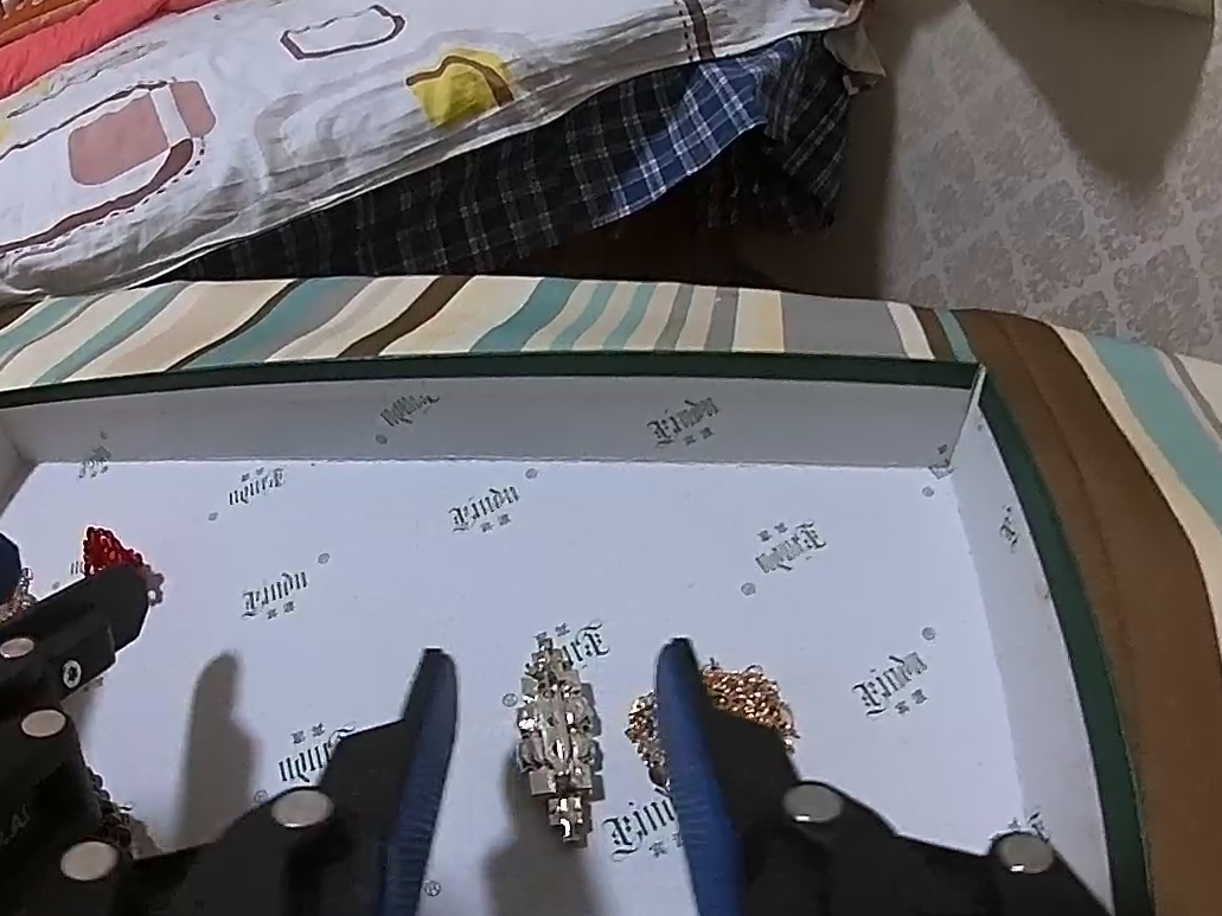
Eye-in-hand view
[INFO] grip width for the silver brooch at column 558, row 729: 1.6 cm
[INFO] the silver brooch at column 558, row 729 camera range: 14.0 cm
